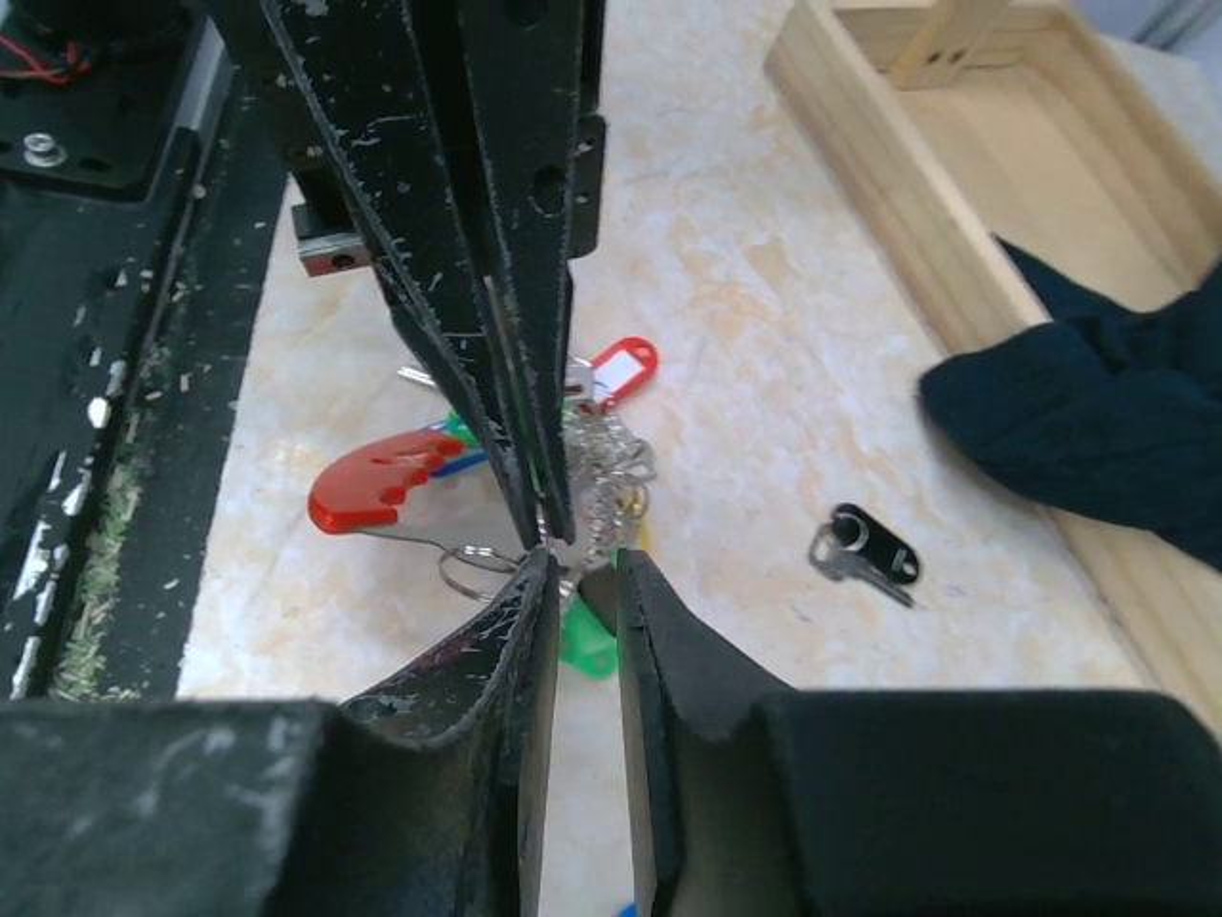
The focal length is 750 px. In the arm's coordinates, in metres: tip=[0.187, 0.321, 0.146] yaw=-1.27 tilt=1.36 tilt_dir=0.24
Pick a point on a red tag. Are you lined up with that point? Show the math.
Red tag: pixel (625, 363)
Going straight down, the gripper lands at: (485, 691)
Offset right in the picture ≈ 0.051 m
Offset up in the picture ≈ 0.147 m
Picture right, in the arm's axes = (cos(yaw), sin(yaw)) = (cos(-1.27), sin(-1.27)) = (0.296, -0.955)
Picture up, in the arm's axes = (-sin(yaw), cos(yaw)) = (0.955, 0.296)
Move = offset right × picture right + offset up × picture up = 0.051 × (0.296, -0.955) + 0.147 × (0.955, 0.296) = (0.155, -0.005) m
Target = tip + move = (0.187, 0.321) + (0.155, -0.005) = (0.342, 0.316) m
Distance to move = √(0.155² + (-0.005)²) = 0.155 m
Lined up (within 0.02 m)? 0.155 ≥ 0.02, so no
